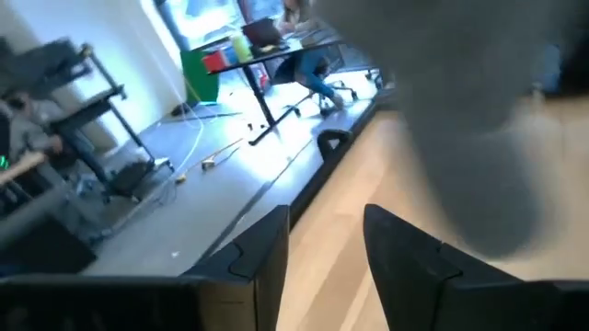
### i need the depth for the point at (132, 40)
14.7 ft

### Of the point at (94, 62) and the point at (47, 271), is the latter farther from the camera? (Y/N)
N

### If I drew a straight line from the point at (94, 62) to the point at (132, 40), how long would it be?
6.1 ft

